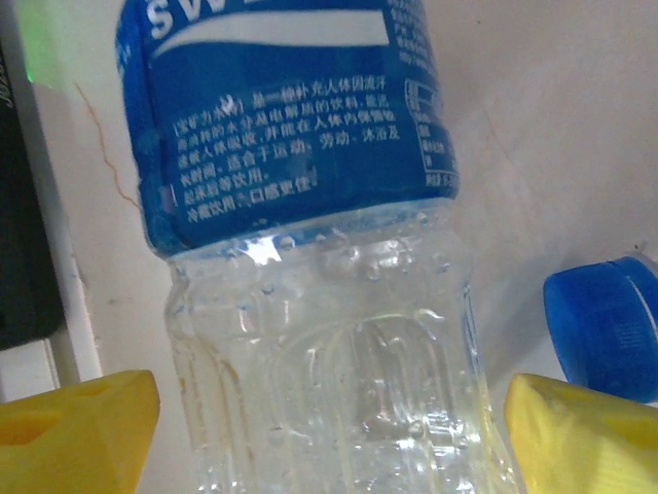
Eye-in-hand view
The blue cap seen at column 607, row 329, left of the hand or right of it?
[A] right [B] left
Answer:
A
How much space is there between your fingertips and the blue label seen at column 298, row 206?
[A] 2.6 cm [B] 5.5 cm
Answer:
B
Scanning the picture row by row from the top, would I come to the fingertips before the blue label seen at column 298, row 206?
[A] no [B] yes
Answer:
A
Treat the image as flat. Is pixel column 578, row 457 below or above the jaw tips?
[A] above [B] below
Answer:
B
